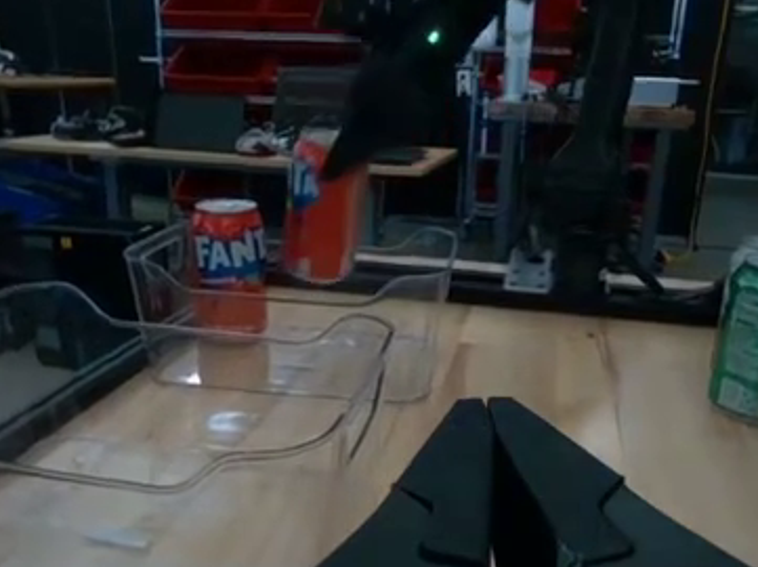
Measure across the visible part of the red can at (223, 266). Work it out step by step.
True size ≈ 6.1 cm
Edges: (196, 266), (265, 266)
Apparent size = 265 − 196 = 69 px
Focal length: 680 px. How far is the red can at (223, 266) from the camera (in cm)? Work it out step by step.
Distance from the camera = focal length × true size / apparent size = 680 × 6.1 / 69 = 60.1 cm
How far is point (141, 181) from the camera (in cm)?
352.5
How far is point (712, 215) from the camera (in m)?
4.652
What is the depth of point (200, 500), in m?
0.405
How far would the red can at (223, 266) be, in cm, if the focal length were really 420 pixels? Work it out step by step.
Distance from the camera = focal length × true size / apparent size = 420 × 6.1 / 69 = 37.1 cm
